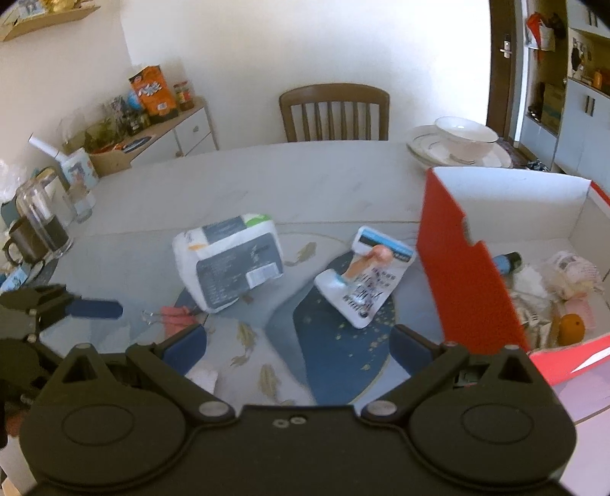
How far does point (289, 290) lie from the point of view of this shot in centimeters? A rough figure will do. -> 31 centimeters
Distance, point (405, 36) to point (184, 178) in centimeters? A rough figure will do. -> 101 centimeters
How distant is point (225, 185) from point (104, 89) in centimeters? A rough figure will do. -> 99 centimeters
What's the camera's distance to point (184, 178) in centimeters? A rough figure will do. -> 57 centimeters
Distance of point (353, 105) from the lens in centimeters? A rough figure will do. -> 103 centimeters
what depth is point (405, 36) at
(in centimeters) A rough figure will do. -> 81 centimeters
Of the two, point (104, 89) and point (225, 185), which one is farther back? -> point (104, 89)
